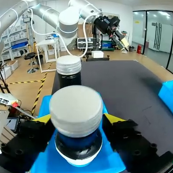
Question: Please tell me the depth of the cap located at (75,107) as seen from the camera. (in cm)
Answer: 6.8 cm

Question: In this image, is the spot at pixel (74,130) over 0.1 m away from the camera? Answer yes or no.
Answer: No

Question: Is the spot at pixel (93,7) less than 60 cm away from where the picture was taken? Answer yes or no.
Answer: Yes

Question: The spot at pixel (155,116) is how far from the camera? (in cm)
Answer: 27.0 cm

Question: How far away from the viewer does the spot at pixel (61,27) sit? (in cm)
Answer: 38.3 cm

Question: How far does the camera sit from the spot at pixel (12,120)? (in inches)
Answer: 24.2 in

